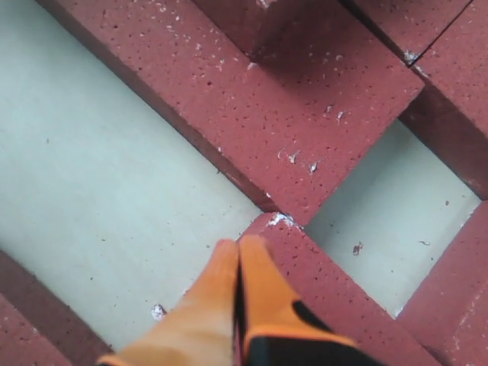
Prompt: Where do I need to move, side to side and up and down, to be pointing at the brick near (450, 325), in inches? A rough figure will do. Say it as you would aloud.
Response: Right: five inches / down: three inches

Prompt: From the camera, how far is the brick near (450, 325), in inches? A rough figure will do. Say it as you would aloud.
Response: Eight inches

